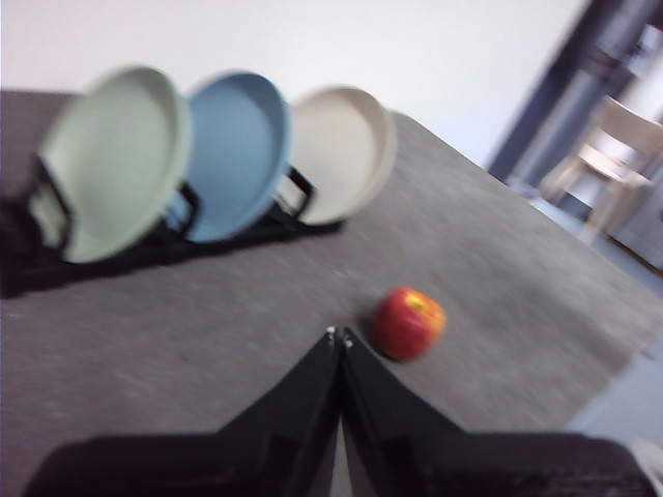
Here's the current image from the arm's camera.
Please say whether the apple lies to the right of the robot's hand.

yes

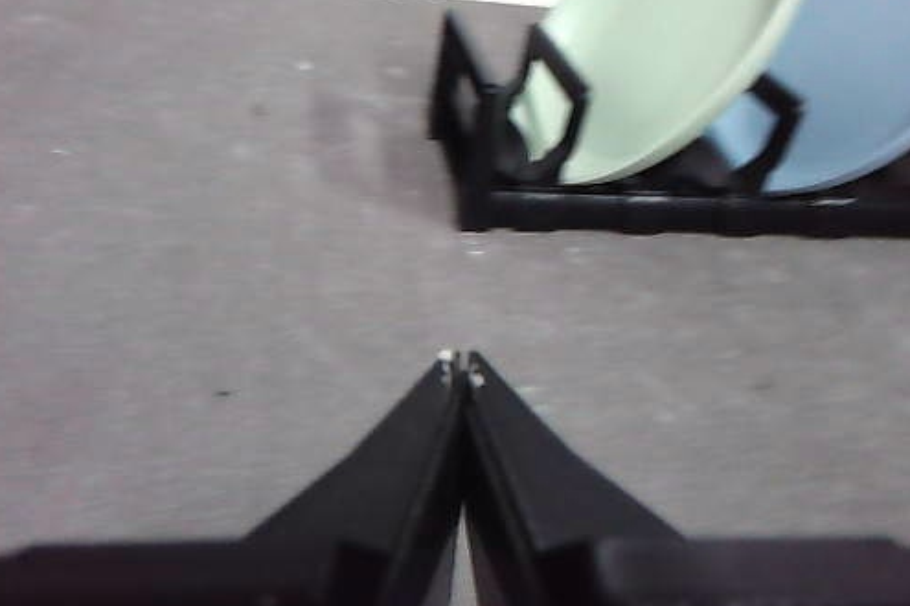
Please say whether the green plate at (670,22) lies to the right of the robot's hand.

yes

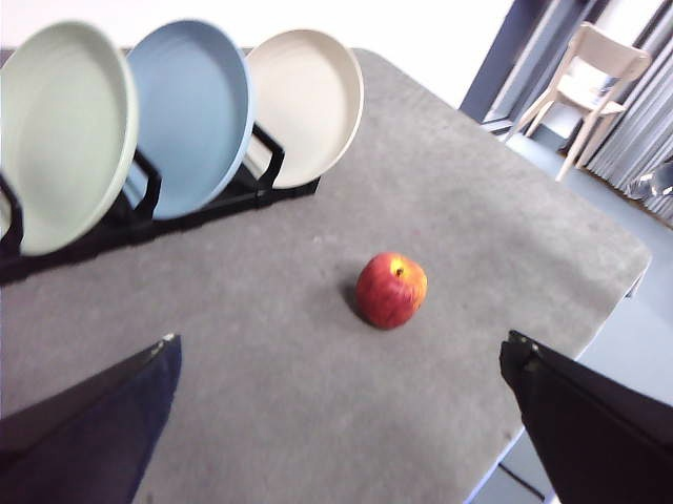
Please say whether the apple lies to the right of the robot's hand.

yes

